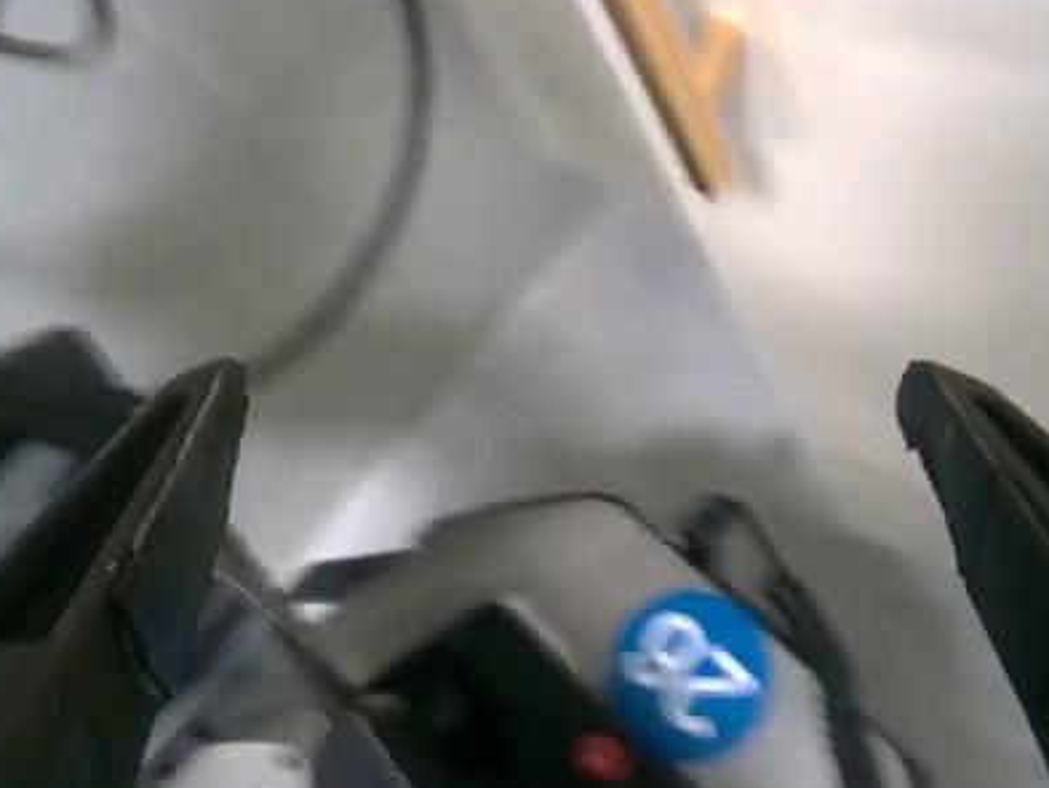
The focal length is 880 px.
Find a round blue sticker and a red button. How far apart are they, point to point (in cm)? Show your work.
Round blue sticker: pixel (692, 671), depth: about 51.0 cm
Red button: pixel (599, 751), depth: about 51.3 cm
Gap in the image plane: about 7.2 cm
Depth gap = 51.3 - 51.0 = 0.3 cm
Distance = sqrt(gap in the image plane^2 + depth gap^2) = sqrt(7.2^2 + 0.3^2) = 7.2 cm
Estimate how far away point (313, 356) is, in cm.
84.9
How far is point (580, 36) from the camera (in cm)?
61.3
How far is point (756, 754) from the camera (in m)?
0.49
